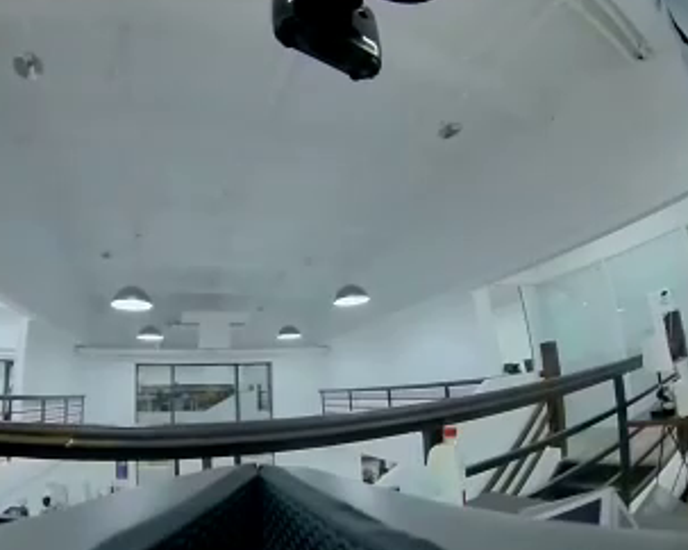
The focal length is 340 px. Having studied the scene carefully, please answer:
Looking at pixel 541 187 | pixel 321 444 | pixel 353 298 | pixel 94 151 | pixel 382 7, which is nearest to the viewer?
pixel 321 444

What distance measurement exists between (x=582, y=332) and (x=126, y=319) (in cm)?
823.7

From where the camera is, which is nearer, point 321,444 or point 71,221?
point 321,444

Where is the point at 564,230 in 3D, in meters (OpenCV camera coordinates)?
(2.326, -0.473, 3.457)

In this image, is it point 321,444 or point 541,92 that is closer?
point 321,444

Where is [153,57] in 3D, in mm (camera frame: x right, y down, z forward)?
(-1429, -1783, 2209)

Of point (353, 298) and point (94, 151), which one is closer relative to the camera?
point (94, 151)

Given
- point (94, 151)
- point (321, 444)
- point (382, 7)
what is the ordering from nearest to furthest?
point (321, 444) < point (382, 7) < point (94, 151)

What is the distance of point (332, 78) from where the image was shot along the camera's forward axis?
284.2 centimetres

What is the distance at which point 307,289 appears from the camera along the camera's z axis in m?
7.288

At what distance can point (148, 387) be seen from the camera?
6258mm

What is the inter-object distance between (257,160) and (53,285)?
3.947 metres

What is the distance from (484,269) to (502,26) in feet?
8.921

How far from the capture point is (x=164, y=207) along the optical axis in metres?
4.069

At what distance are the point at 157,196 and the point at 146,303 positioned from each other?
1370mm

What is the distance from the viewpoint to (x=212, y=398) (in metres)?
6.805

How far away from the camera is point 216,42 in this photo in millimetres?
2264

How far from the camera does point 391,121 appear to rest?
3457 mm

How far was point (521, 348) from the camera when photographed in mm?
5578

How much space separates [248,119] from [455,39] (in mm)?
1981

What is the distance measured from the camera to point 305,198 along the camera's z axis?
178.16 inches

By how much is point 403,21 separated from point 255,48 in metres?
1.171

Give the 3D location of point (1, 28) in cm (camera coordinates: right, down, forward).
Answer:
(-234.3, -190.5, 140.2)
